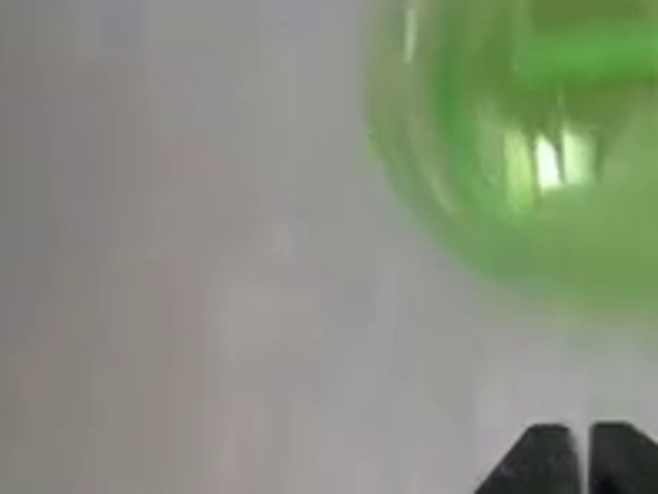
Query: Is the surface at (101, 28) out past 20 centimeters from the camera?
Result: yep
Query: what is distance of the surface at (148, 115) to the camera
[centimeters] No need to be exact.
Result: The depth is 33 centimeters.
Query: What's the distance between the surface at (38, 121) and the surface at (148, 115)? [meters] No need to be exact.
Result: Estimated: 0.04 meters.
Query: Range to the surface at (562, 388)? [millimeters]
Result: Its depth is about 248 millimeters.
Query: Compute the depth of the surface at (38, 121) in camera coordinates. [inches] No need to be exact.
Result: 13 inches, roughly.
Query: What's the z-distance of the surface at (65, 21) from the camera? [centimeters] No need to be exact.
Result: Depth: 36 centimeters.
